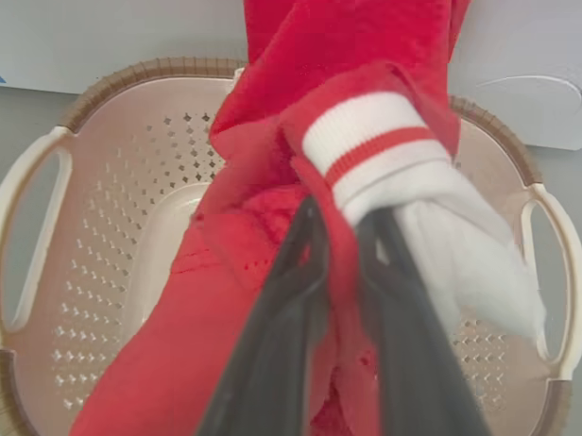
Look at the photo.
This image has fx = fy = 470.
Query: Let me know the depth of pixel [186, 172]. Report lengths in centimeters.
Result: 40.6 centimeters
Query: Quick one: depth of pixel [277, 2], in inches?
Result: 9.2 inches
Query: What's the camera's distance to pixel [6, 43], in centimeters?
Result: 36.6 centimeters
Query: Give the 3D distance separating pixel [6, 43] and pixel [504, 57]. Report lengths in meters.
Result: 0.372 meters
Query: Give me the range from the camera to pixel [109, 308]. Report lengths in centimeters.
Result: 36.8 centimeters
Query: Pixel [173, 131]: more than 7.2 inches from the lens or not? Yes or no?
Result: yes
